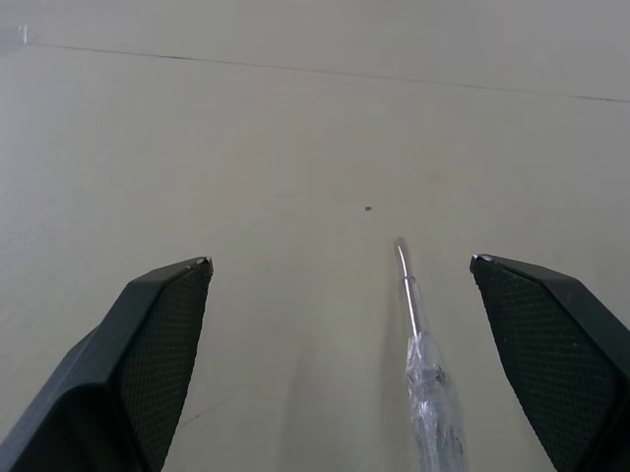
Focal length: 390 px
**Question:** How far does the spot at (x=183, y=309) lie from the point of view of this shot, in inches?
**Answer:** 3.2 inches

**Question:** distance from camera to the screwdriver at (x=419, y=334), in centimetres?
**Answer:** 14.3 centimetres

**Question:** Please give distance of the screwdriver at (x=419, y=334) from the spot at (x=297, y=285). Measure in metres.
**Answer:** 0.051 metres

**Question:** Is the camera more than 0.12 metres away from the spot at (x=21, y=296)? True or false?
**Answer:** true

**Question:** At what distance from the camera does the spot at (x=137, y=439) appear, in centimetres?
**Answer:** 6.1 centimetres

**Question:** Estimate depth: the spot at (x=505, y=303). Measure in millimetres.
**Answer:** 87 millimetres

